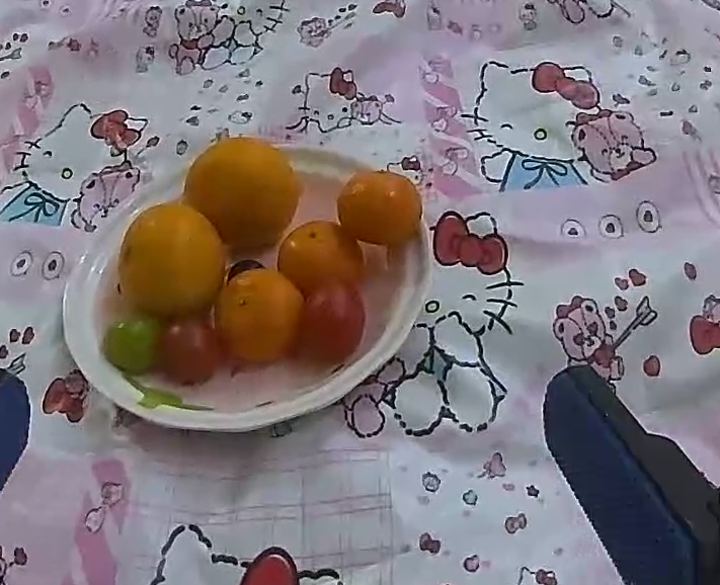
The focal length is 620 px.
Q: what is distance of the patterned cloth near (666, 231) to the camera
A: approx. 313 millimeters
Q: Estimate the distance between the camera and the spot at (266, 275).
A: approx. 306 millimeters
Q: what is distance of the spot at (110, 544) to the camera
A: approx. 249 millimeters
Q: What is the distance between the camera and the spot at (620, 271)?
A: approx. 298 millimeters
